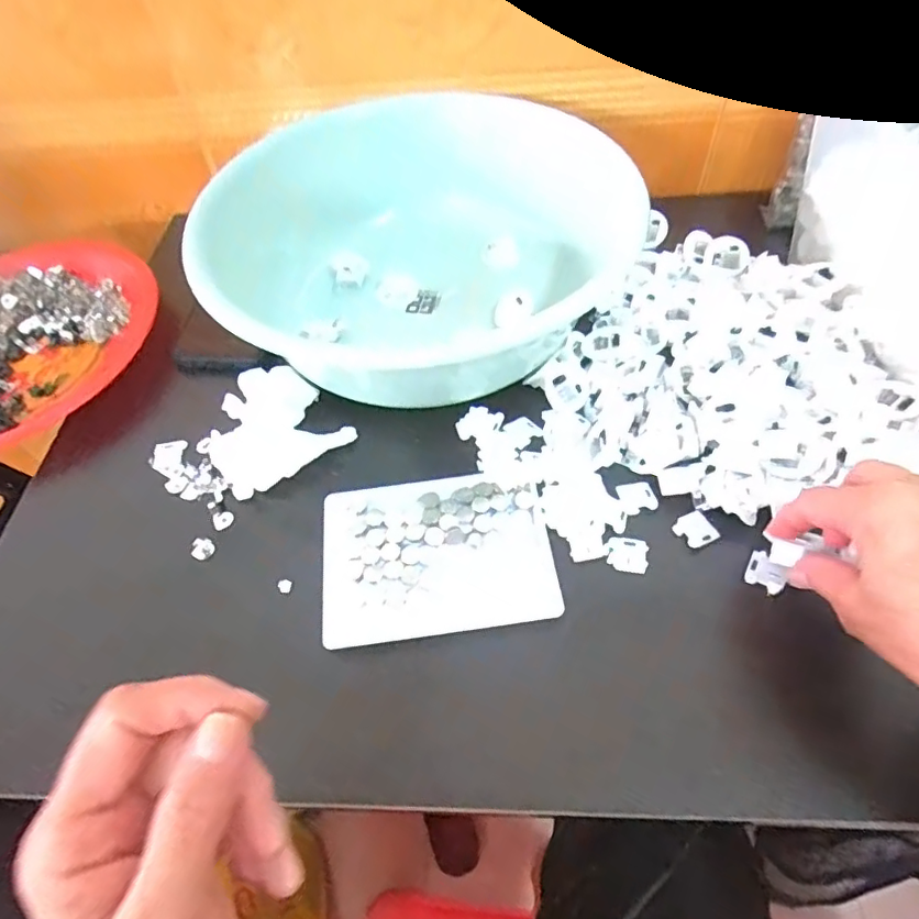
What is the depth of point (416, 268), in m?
0.387
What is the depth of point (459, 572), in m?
0.352
